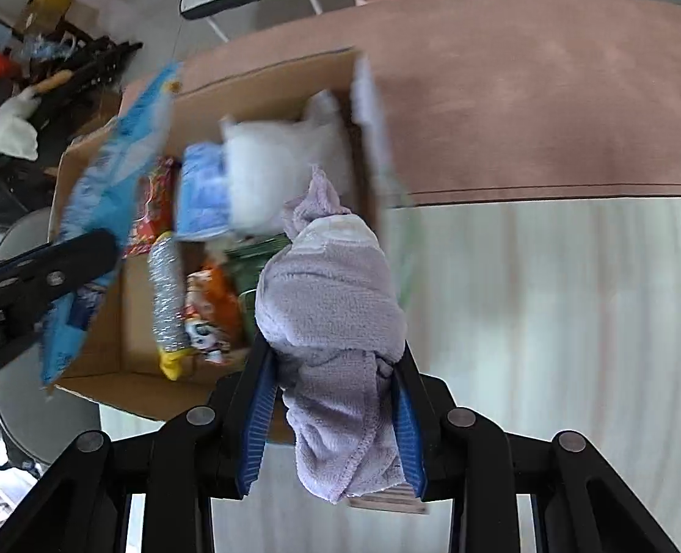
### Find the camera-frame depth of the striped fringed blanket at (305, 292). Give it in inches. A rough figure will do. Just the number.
Striped fringed blanket not found

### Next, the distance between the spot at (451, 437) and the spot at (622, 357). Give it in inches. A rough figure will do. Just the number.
11

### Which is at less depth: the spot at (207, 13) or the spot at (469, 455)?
spot at (469, 455)

